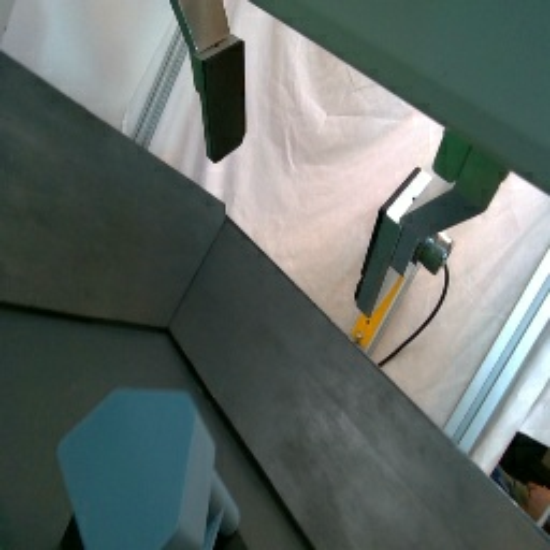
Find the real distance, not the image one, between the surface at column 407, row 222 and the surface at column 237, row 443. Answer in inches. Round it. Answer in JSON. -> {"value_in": 15}
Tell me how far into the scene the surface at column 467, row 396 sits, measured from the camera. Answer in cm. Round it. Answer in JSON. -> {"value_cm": 47}
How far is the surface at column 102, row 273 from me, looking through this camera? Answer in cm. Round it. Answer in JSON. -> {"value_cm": 43}
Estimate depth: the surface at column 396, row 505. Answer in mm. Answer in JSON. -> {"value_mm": 381}
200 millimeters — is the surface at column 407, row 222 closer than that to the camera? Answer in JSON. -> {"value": true}
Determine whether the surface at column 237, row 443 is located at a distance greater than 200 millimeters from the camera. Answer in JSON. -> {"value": true}
